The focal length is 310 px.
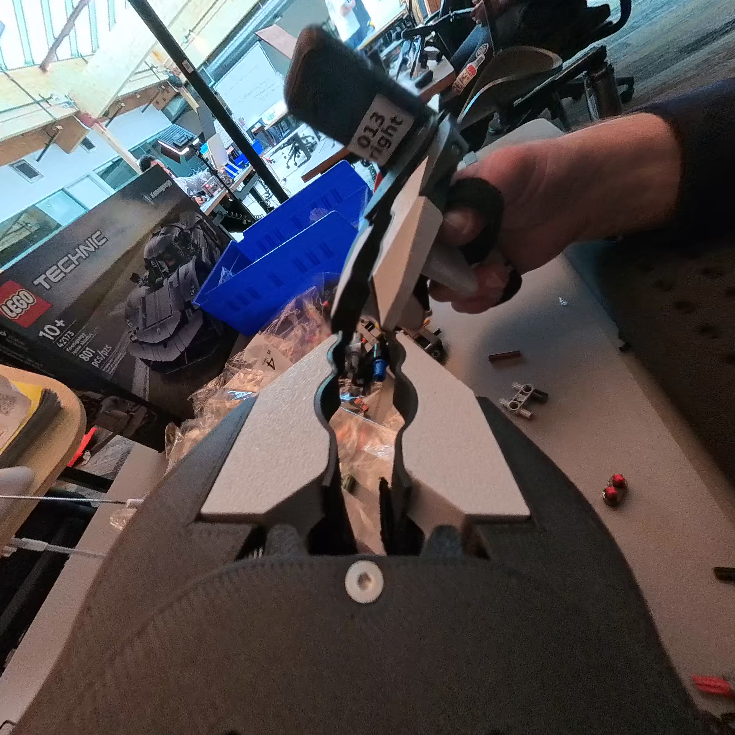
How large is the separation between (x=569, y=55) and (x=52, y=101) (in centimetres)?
743.6

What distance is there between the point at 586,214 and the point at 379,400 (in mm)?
211

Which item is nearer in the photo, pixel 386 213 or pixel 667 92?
pixel 386 213

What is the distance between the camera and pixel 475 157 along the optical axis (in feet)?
1.618

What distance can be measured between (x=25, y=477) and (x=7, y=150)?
26.285 ft

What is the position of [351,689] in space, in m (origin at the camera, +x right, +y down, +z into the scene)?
(-0.002, 0.041, 0.039)

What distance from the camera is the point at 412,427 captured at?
0.272ft

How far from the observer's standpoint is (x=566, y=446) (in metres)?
0.193

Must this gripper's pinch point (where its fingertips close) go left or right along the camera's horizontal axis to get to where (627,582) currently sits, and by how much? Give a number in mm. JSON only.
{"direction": "right", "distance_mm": 44}

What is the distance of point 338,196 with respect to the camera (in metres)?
0.558

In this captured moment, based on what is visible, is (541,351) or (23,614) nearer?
(541,351)

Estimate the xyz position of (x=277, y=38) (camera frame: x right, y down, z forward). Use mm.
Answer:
(-464, -1691, 1587)

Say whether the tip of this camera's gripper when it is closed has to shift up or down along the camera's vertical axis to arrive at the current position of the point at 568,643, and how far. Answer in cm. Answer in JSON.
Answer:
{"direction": "down", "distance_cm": 5.4}

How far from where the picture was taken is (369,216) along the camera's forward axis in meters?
0.212

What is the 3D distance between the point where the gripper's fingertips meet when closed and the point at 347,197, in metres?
0.501

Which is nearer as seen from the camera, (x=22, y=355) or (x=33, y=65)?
(x=22, y=355)

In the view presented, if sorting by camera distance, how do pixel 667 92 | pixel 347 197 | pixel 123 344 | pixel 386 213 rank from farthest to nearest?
pixel 667 92 → pixel 347 197 → pixel 123 344 → pixel 386 213

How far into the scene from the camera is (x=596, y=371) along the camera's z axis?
0.209 m

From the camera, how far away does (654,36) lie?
1816 mm

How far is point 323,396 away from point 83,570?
0.514m

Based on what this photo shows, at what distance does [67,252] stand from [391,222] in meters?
0.449

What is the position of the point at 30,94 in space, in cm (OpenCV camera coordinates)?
(-511.8, -414.2, 468.2)

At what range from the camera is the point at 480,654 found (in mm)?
42

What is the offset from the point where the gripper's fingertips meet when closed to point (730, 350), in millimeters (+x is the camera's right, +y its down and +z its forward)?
(186, 7, 7)

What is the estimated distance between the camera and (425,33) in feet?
4.373

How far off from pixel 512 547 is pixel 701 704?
5.96 inches

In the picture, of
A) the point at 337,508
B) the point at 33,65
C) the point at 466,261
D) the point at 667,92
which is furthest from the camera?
the point at 33,65
